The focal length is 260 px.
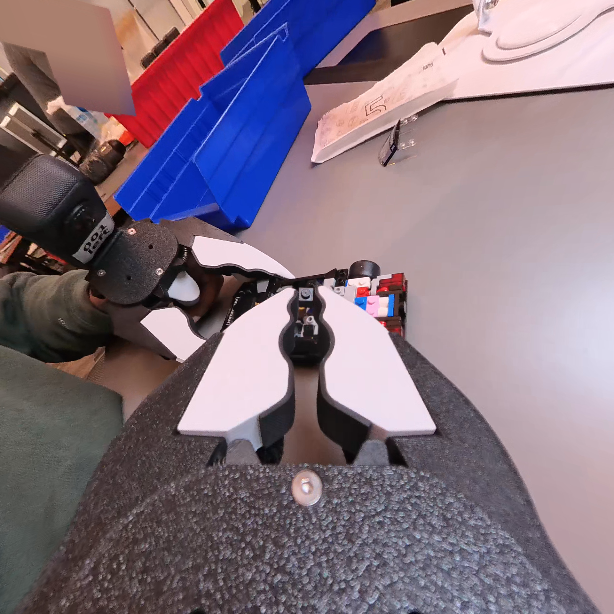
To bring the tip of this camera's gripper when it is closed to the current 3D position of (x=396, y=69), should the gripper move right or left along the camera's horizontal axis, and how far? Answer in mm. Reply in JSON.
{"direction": "right", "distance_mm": 118}

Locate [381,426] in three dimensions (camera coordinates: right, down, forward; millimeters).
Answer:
(18, 30, 64)

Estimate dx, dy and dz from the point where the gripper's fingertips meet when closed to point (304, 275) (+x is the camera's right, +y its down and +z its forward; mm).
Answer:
(-2, -23, 105)

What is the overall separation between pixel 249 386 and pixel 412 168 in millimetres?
260

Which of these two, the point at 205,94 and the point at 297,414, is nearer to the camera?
the point at 297,414

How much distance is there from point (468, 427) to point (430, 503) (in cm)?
2.5

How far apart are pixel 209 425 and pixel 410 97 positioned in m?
0.377

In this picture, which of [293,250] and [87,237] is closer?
[87,237]

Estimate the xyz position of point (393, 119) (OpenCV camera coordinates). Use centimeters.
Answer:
(9.6, -20.8, 28.6)

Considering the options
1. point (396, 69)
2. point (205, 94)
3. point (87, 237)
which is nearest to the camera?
point (87, 237)

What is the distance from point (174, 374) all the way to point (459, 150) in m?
0.279

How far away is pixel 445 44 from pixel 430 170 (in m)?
0.220

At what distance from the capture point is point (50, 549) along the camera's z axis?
17.8 centimetres

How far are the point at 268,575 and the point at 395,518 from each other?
0.023 meters

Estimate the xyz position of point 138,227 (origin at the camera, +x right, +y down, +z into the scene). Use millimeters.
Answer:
(-139, -66, 213)

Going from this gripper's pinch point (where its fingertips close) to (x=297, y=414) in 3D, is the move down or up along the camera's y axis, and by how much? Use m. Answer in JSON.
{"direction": "down", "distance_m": 0.085}

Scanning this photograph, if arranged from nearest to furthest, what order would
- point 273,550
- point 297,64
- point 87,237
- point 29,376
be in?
point 273,550, point 87,237, point 29,376, point 297,64

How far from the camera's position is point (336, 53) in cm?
50.9

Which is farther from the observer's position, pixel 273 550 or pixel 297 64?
pixel 297 64

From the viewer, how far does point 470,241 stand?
0.597 feet

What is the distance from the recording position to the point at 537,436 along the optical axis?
120 millimetres

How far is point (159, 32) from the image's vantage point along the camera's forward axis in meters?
4.581

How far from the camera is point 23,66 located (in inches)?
41.04

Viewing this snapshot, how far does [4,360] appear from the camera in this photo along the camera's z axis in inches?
9.62

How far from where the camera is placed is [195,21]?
0.586 metres

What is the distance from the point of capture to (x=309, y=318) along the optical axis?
0.181 metres

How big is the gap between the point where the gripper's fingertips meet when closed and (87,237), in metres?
0.152
